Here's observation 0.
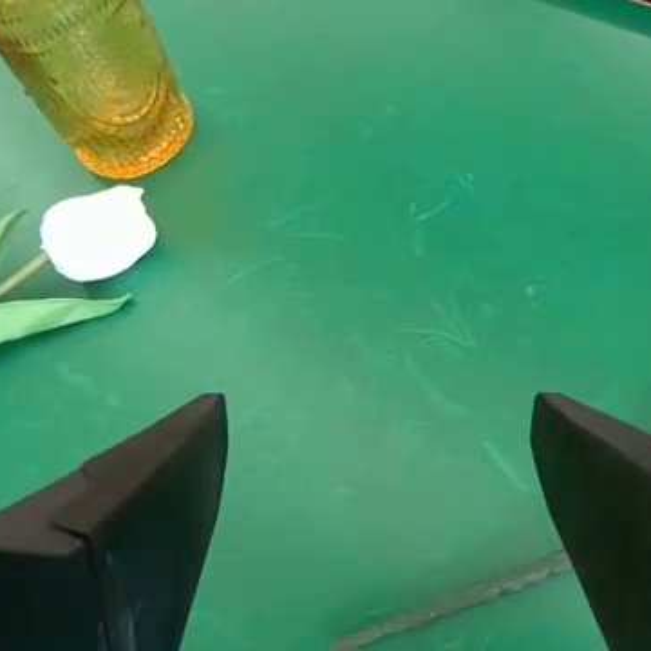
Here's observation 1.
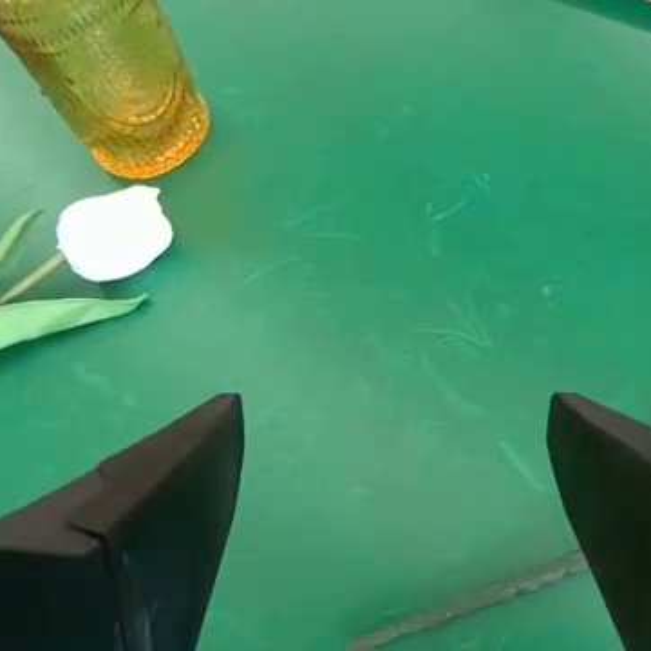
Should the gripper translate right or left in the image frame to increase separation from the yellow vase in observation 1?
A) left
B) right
B) right
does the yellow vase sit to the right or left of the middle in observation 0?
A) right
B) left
B) left
